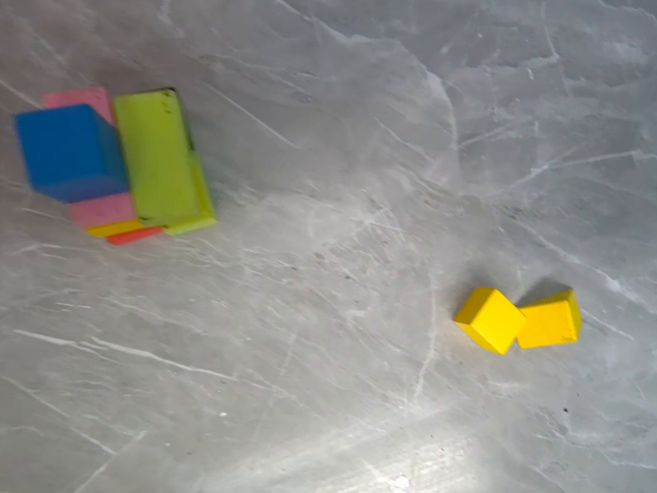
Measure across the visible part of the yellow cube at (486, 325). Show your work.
True size ≈ 3.3 cm
Endpoints: (475, 341), (507, 298)
Size in pixels = √((507 − 475)² + (341 − 298)²) = 54 px
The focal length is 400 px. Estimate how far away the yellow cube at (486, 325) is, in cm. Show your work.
Distance from the camera = focal length × true size / size in pixels = 400 × 3.3 / 54 = 24.4 cm
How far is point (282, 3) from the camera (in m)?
0.263
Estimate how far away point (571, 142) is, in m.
0.308
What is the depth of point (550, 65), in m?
0.304
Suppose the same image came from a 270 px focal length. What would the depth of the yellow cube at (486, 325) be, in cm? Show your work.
Distance from the camera = focal length × true size / size in pixels = 270 × 3.3 / 54 = 16.5 cm
